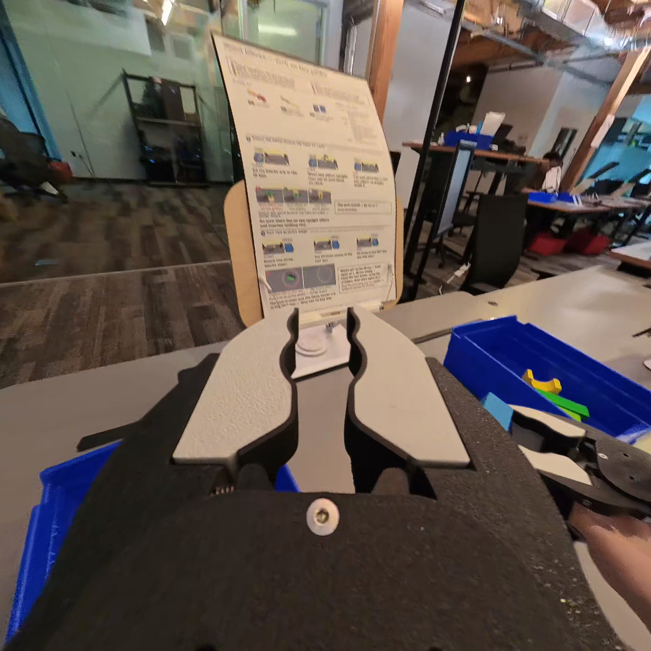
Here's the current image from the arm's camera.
Find out if the spot at (45,572) is farther than 10 centimetres from the camera
yes
Find out if the spot at (464,450) is farther than 8 centimetres from the camera
no
Find out if the spot at (329,444) is farther than 60 centimetres from the camera
no
Find out if the spot at (408,394) is farther than 5.1 centimetres from the camera
yes
Find out if the spot at (567,624) is farther than 1.9 centimetres from the camera
yes
